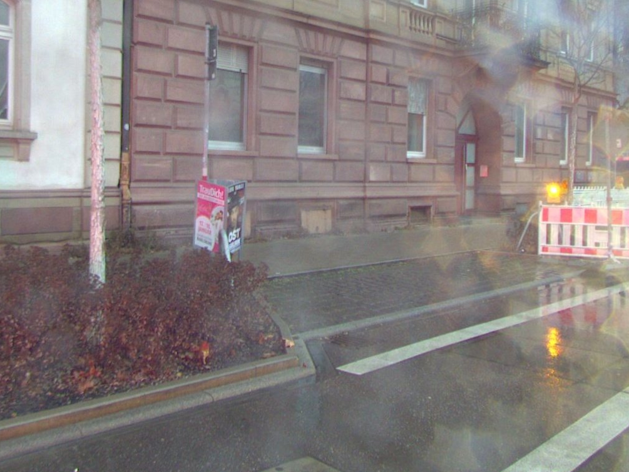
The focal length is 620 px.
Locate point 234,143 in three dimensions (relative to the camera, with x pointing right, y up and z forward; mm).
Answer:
(-1512, 1673, 11552)

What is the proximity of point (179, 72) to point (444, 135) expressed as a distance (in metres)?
8.03

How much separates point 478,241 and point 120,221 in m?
7.24

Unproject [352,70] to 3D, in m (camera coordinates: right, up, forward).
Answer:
(0.82, 3.47, 13.46)

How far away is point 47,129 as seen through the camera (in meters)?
8.79

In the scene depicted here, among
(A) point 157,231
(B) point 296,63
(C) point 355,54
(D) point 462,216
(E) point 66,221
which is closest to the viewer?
(E) point 66,221

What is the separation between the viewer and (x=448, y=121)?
53.1 ft

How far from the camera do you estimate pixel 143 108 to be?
9782 millimetres

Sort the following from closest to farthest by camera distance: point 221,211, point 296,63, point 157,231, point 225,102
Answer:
point 221,211, point 157,231, point 225,102, point 296,63

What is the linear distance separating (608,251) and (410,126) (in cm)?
515

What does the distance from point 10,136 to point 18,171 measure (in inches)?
20.3

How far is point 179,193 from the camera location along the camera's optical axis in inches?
409

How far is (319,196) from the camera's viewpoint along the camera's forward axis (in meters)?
12.9

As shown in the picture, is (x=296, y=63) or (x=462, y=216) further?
(x=462, y=216)

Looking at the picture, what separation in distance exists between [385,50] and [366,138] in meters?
1.98

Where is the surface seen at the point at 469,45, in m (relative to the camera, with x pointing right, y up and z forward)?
(3.97, 4.76, 16.28)

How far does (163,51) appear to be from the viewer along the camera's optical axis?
9.92 meters

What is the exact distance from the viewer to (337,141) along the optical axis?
13.4 meters

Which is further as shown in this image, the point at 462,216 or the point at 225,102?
the point at 462,216

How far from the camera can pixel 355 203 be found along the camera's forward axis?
1372 centimetres

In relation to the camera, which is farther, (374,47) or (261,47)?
(374,47)

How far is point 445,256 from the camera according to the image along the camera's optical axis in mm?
11450

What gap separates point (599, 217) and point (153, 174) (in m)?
8.02
